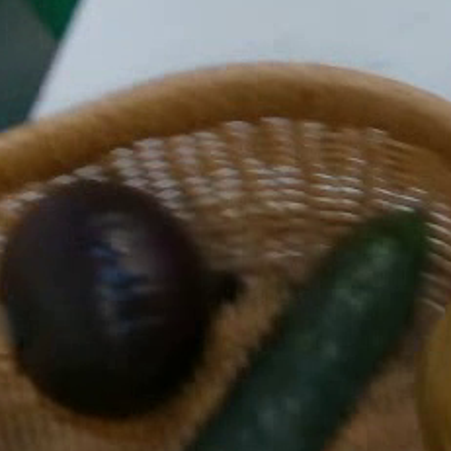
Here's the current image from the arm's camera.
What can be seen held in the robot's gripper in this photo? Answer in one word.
Nothing
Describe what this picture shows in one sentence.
A blurry close-up shows a brown wicker basket on a white surface, holding a dark purple round vegetable, a long green vegetable like a cucumber, and part of a yellowish item at the right edge.
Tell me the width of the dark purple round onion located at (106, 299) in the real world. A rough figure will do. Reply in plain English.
A gripper closing on the dark purple round onion located at (106, 299) needs an opening of about 75 millimeters.
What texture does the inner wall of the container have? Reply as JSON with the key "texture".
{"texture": "woven"}
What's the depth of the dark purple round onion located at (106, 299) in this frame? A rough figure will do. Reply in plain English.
The camera sees the dark purple round onion located at (106, 299) at a depth of 377 millimeters.
